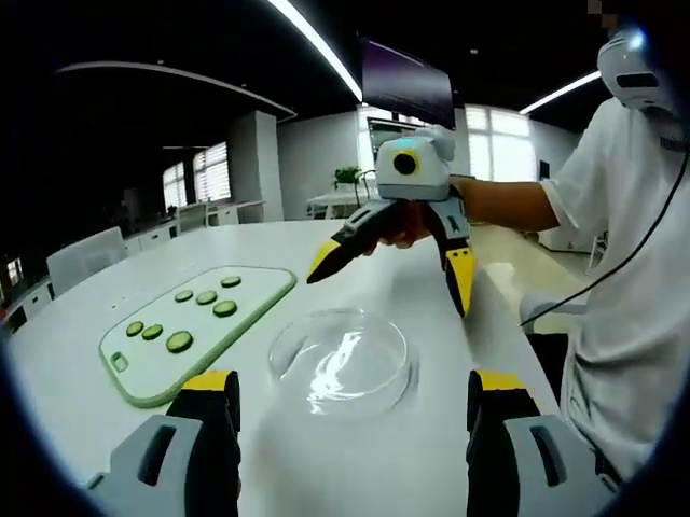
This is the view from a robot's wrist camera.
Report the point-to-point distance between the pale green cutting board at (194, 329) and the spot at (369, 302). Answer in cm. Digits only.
19.8
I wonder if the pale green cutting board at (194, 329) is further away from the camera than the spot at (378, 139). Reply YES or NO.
NO
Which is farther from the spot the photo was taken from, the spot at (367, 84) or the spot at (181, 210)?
spot at (181, 210)
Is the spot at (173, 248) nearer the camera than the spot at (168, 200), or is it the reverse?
spot at (173, 248)
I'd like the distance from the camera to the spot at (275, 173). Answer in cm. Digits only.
418.1
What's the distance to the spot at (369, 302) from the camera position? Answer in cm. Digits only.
25.0
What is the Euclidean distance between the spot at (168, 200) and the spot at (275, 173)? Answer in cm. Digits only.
309.5
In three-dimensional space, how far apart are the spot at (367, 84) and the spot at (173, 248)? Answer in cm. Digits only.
91.1
